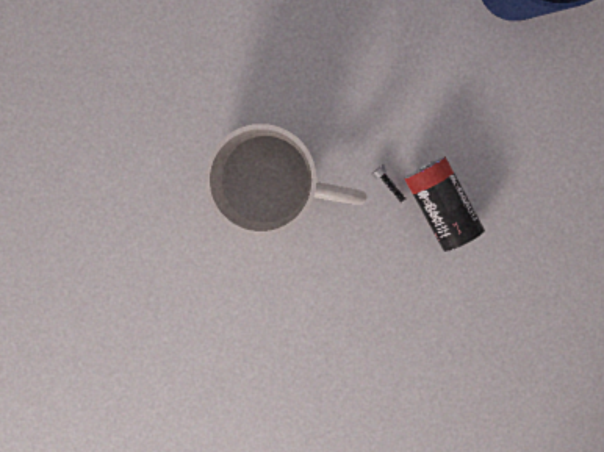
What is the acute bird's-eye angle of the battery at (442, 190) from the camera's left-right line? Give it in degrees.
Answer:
61°
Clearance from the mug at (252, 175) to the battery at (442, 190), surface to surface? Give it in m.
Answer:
0.039 m
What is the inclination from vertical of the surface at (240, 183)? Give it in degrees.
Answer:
90°
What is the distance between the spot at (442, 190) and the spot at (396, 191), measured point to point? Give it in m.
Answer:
0.038 m
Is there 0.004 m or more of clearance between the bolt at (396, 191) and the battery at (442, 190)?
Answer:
yes
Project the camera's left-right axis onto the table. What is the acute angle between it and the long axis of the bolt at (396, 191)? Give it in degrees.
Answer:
50°
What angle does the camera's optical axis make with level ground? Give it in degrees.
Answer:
86°
